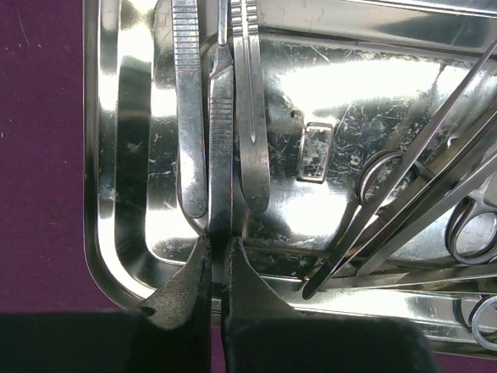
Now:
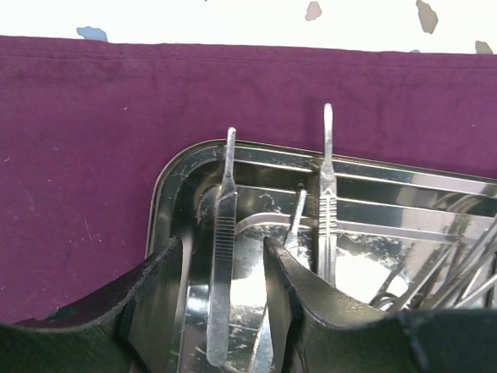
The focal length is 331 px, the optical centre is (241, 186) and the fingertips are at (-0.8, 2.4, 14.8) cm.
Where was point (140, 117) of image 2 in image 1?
out of view
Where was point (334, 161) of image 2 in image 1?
out of view
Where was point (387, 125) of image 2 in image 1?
out of view
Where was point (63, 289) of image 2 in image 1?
[7, 112]
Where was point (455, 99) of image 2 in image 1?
out of view
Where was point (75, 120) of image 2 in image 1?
out of view
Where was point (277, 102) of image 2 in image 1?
out of view
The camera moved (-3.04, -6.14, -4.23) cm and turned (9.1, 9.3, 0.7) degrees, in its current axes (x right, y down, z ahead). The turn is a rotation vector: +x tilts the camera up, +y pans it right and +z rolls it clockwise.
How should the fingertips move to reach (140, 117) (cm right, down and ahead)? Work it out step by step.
Match in image 1: out of view, so can't triangulate
Depth by eye ~ 16.2 cm
Right of the camera = (x - centre x) * depth / focal length = (140 - 241) * 16.2 / 331 = -4.9 cm
Down from the camera = (y - centre y) * depth / focal length = (117 - 186) * 16.2 / 331 = -3.4 cm
From the fingertips = (right, down, depth) - fingertips = (-4.9, -3.4, 16.2) - (-0.8, 2.4, 14.8) = (-4.1, -5.8, 1.4) cm
Between the fingers? no
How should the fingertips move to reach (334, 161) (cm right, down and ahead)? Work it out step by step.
Match in image 1: out of view, so can't triangulate
Depth by eye ~ 17.3 cm
Right of the camera = (x - centre x) * depth / focal length = (334 - 241) * 17.3 / 331 = 4.9 cm
Down from the camera = (y - centre y) * depth / focal length = (161 - 186) * 17.3 / 331 = -1.3 cm
From the fingertips = (right, down, depth) - fingertips = (4.9, -1.3, 17.3) - (-0.8, 2.4, 14.8) = (5.7, -3.7, 2.5) cm
Between the fingers? no
